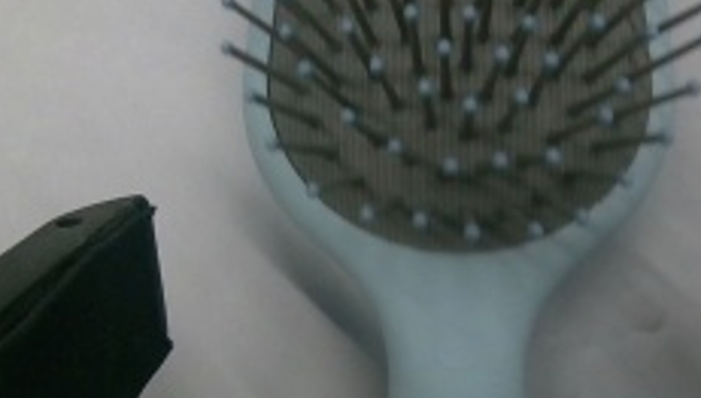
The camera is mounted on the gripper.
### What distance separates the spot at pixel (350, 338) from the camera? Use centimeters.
Roughly 11.5cm

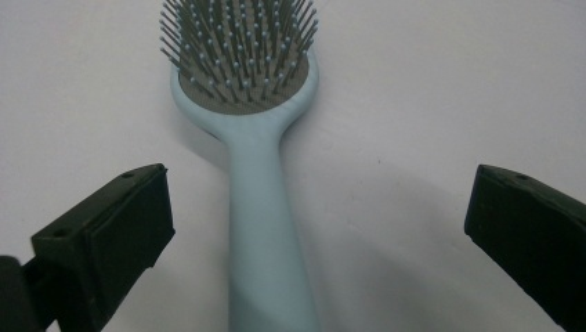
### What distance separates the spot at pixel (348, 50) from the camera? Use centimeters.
Roughly 17.4cm

